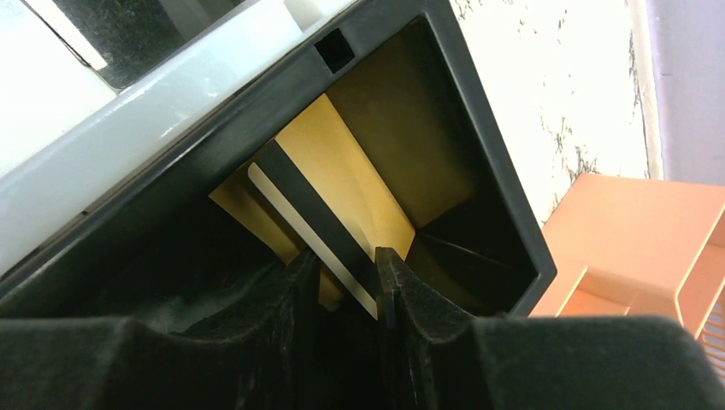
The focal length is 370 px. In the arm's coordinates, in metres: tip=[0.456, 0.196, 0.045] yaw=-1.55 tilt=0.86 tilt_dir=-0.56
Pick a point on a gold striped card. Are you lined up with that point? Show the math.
Gold striped card: pixel (342, 184)
Going straight down, the gripper lands at: (348, 253)
Gap right in the picture ~ 0.007 m
Gap up in the picture ~ 0.026 m
Picture right, in the arm's axes = (cos(yaw), sin(yaw)) = (cos(-1.55), sin(-1.55)) = (0.021, -1.000)
Picture up, in the arm's axes = (-sin(yaw), cos(yaw)) = (1.000, 0.021)
Move = gap right * picture right + gap up * picture up = 0.007 * (0.021, -1.000) + 0.026 * (1.000, 0.021) = (0.026, -0.006) m
New position = tip + move = (0.456, 0.196) + (0.026, -0.006) = (0.482, 0.190) m
Length of the move = sqrt(0.026**2 + (-0.006)**2) = 0.027 m
Lined up (within 0.02 m)? 0.027 >= 0.02, so no
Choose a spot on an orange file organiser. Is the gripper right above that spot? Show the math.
Orange file organiser: pixel (633, 248)
Going straight down, the gripper lands at: (348, 253)
Gap right in the picture ~ 0.181 m
Gap up in the picture ~ -0.020 m
Picture right, in the arm's axes = (cos(yaw), sin(yaw)) = (cos(-1.55), sin(-1.55)) = (0.021, -1.000)
Picture up, in the arm's axes = (-sin(yaw), cos(yaw)) = (1.000, 0.021)
Move = gap right * picture right + gap up * picture up = 0.181 * (0.021, -1.000) + (-0.020) * (1.000, 0.021) = (-0.016, -0.181) m
New position = tip + move = (0.456, 0.196) + (-0.016, -0.181) = (0.440, 0.015) m
Length of the move = sqrt((-0.016)**2 + (-0.181)**2) = 0.182 m
Lined up (within 0.02 m)? 0.182 >= 0.02, so no
